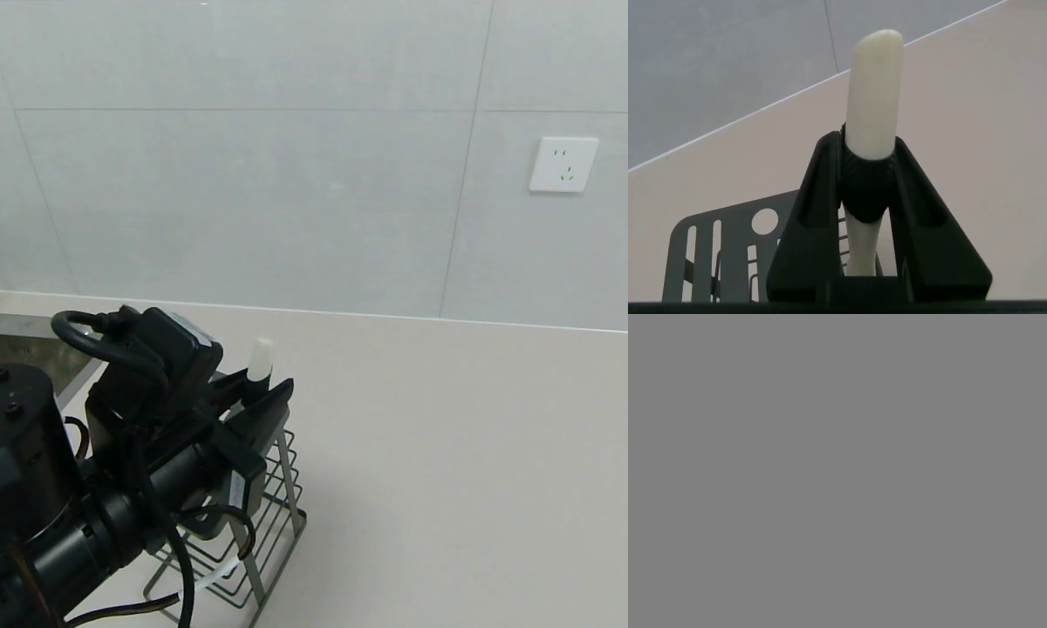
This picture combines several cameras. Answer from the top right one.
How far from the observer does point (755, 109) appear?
60.4cm

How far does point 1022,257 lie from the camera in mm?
346

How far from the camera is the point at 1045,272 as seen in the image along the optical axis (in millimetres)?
330

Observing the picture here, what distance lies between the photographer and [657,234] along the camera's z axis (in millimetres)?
454

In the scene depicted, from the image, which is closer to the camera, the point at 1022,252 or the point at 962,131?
the point at 1022,252

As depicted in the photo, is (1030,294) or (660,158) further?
(660,158)

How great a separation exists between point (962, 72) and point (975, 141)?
0.15 m

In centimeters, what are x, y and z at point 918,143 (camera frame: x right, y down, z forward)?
(13.2, -2.2, 46.7)

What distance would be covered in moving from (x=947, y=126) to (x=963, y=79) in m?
0.12

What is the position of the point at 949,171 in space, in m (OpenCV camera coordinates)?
(0.177, 0.023, 0.449)

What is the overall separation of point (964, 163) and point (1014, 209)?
9.7 cm

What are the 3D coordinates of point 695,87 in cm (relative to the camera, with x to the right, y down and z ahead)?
(-26.8, -13.1, 54.3)

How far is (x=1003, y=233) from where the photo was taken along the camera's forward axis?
371 mm

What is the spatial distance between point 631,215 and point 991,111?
650mm

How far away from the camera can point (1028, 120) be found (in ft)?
1.62

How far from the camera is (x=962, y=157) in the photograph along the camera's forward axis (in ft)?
1.49

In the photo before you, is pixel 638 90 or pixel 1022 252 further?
pixel 638 90

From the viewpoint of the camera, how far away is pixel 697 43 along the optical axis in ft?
1.62

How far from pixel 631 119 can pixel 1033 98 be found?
731mm

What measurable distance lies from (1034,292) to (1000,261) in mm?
45

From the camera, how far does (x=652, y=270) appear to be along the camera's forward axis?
411 mm
